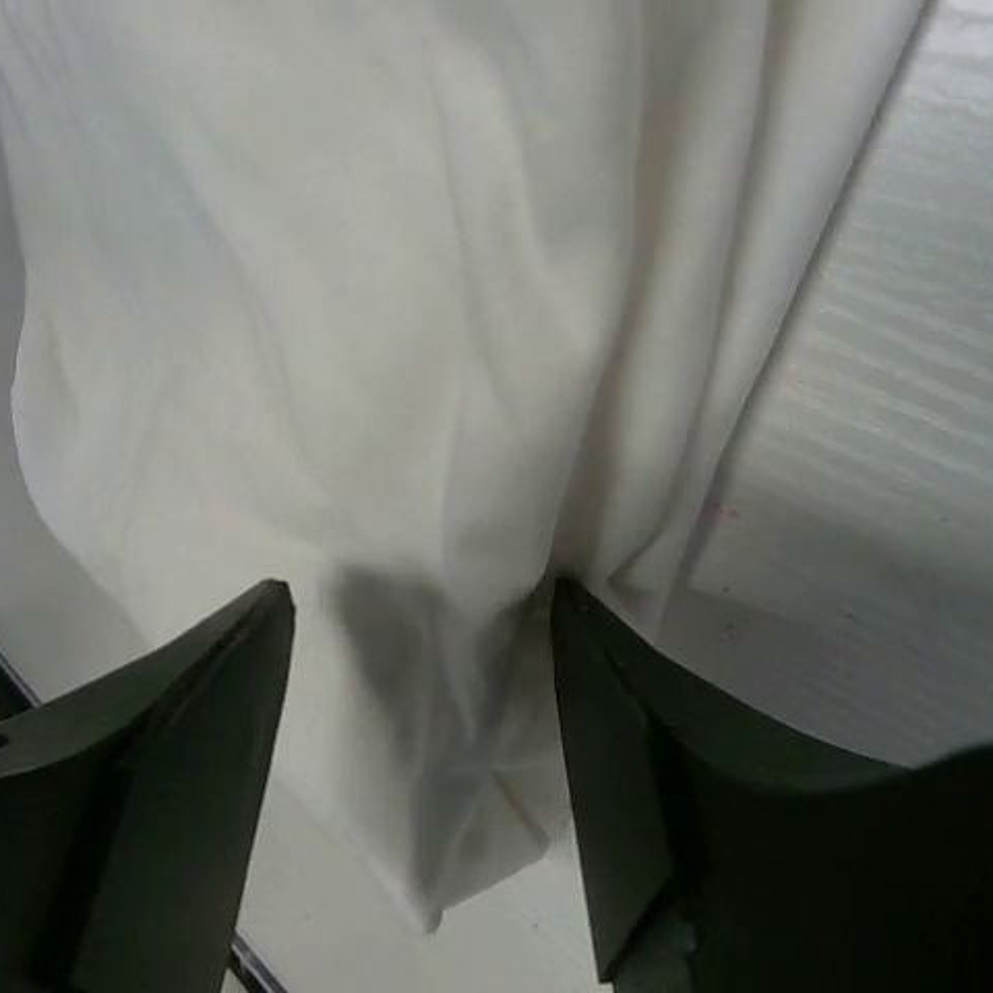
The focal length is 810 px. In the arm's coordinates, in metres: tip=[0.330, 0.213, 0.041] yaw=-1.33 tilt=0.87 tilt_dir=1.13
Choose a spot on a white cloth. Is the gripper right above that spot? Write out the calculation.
White cloth: at (414, 332)
Going straight down, the gripper lands at: (421, 599)
Gap right in the image ~ 0.004 m
Gap up in the image ~ 0.050 m
Image right, in the arm's axes = (cos(yaw), sin(yaw)) = (cos(-1.33), sin(-1.33)) = (0.238, -0.971)
Image up, in the arm's axes = (-sin(yaw), cos(yaw)) = (0.971, 0.238)
Move = gap right * image right + gap up * image up = 0.004 * (0.238, -0.971) + 0.050 * (0.971, 0.238) = (0.050, 0.008) m
Target = tip + move = (0.330, 0.213) + (0.050, 0.008) = (0.380, 0.221) m
Length of the move = sqrt(0.050**2 + 0.008**2) = 0.051 m
Lined up (within 0.02 m)? 0.051 >= 0.02, so no
